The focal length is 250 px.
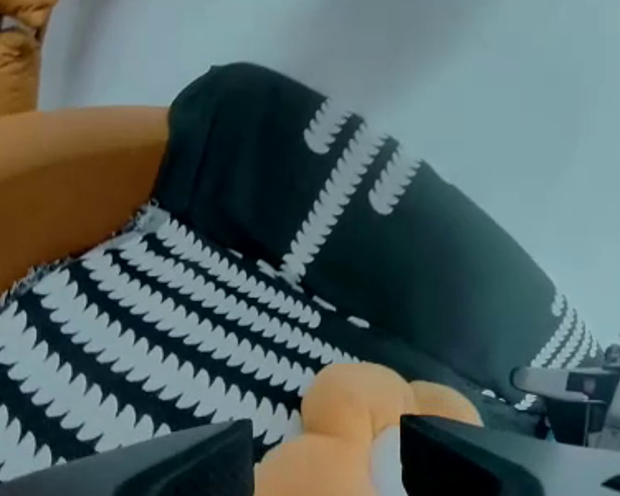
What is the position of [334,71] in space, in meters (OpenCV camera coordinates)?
(0.037, -0.301, 0.395)

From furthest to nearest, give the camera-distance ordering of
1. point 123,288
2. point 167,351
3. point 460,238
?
point 460,238 > point 123,288 > point 167,351

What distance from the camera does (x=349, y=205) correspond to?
0.39 meters

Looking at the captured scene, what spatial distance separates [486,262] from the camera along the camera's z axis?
1.264 ft

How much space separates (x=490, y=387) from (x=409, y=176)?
1.641ft

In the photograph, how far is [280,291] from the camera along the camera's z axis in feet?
1.30

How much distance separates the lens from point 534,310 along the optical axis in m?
0.39

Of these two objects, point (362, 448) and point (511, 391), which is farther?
point (511, 391)

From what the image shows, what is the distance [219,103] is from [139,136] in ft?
0.44

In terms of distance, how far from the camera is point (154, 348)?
214mm

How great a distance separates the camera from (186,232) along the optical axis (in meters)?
0.38

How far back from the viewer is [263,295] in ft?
1.23

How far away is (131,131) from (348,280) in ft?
1.22

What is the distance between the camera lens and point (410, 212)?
0.38m

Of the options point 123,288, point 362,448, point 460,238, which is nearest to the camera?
point 362,448

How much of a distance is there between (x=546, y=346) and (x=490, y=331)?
186 millimetres

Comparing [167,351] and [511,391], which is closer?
[167,351]

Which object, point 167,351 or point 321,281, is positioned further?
point 321,281

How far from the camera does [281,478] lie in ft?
0.41

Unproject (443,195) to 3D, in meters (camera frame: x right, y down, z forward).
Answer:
(0.216, -0.092, 0.380)

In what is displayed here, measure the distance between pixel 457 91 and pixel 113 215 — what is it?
1.795 feet

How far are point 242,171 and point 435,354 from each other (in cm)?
48.0

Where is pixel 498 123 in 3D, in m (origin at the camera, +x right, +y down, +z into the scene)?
(0.320, -0.236, 0.362)
